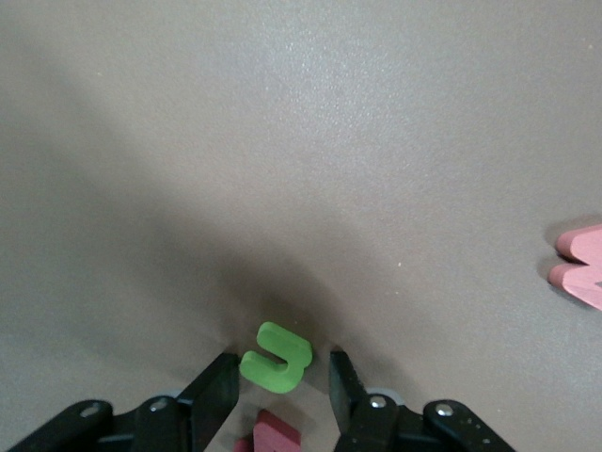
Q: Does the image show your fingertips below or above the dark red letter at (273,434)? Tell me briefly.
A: In the image, the fingertips are above the dark red letter at (273,434).
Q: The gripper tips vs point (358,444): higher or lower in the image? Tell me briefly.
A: The gripper tips are higher in the image.
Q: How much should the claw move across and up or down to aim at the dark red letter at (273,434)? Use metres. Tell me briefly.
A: 0.00 m to the left and 0.02 m down, roughly.
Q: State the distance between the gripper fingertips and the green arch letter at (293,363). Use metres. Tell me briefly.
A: Roughly 0.02 m.
